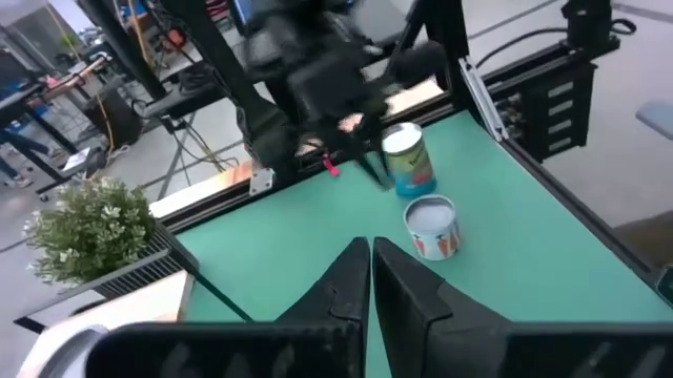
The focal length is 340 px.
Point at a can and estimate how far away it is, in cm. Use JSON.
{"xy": [431, 215], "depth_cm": 42.4}
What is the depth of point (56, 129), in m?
3.89
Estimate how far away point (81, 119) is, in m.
4.25
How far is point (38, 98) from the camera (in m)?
3.60
